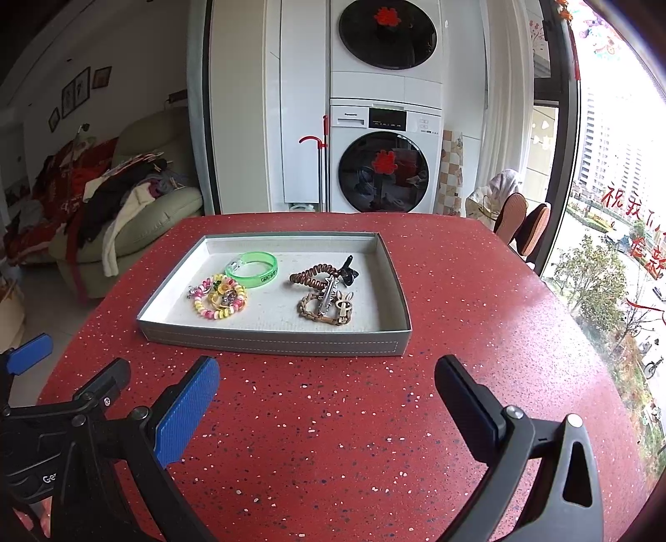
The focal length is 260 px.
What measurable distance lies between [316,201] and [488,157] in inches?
39.50

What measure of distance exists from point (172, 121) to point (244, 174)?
2.622 feet

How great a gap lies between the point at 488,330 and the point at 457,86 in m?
1.553

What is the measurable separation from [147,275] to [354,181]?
45.98 inches

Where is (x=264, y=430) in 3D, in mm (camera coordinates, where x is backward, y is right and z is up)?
(-178, -50, -117)

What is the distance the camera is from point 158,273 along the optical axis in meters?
0.372

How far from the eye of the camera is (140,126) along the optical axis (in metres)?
1.121

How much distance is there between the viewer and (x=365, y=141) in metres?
1.162

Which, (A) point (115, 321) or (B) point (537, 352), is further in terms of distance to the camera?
(A) point (115, 321)

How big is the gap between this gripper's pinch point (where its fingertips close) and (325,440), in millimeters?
95

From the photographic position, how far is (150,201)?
3.053 ft

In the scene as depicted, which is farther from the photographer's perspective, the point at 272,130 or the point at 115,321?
the point at 272,130

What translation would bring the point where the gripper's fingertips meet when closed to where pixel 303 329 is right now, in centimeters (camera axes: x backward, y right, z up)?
(-13.9, -2.5, -1.1)

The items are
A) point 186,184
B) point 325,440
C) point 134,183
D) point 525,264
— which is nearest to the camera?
point 325,440

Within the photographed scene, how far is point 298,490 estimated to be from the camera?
0.452 ft

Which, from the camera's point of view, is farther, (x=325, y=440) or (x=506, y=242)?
(x=506, y=242)

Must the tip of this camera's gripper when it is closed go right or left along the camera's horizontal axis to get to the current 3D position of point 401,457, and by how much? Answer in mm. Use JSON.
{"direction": "right", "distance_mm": 57}

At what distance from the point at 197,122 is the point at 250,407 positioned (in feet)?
4.025

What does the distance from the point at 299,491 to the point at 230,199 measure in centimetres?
121.8

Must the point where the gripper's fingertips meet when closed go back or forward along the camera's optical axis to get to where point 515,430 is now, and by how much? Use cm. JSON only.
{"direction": "back", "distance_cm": 7.7}

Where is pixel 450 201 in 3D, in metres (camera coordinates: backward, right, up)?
(-1.343, 0.742, 0.495)

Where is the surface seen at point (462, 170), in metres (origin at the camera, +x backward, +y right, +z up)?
(-1.247, 0.802, 0.670)

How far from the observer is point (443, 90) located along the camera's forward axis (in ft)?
3.080

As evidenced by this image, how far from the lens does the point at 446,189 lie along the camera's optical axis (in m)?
1.307

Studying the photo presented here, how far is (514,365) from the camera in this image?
0.709 feet

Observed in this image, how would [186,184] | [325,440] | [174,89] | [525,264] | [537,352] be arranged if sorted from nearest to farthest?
[325,440] → [537,352] → [525,264] → [186,184] → [174,89]

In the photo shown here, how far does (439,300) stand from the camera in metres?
0.311
